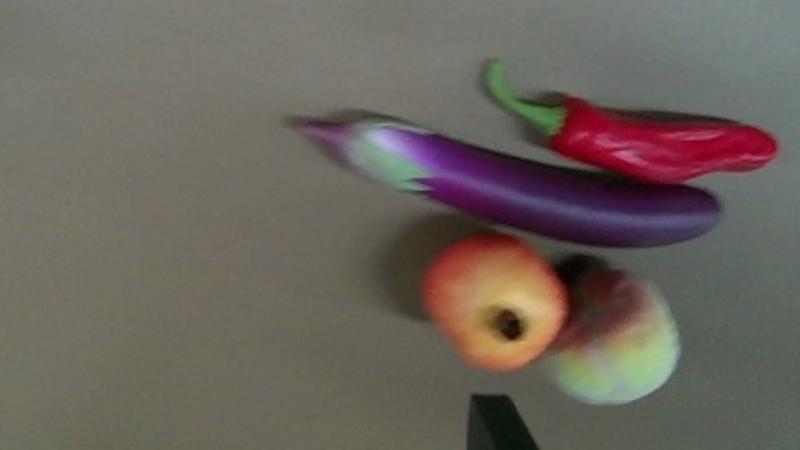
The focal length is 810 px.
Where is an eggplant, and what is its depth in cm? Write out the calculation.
Position in the image: (570, 206)
Edges: (319, 143), (707, 232)
Size in pixels = sqrt((707 - 319)^2 + (232 - 143)^2) = 398 px
Real size ≈ 22.7 cm
Depth = focal length * real size / size in pixels = 810 * 22.7 / 398 = 46.2 cm
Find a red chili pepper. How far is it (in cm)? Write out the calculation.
Position in the image: (658, 149)
Edges: (498, 103), (756, 167)
Size in pixels = sqrt((756 - 498)^2 + (167 - 103)^2) = 266 px
Real size ≈ 15.1 cm
Depth = focal length * real size / size in pixels = 810 * 15.1 / 266 = 46.0 cm
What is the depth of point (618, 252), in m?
0.50
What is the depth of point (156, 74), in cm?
45.9
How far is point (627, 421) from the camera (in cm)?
53.7
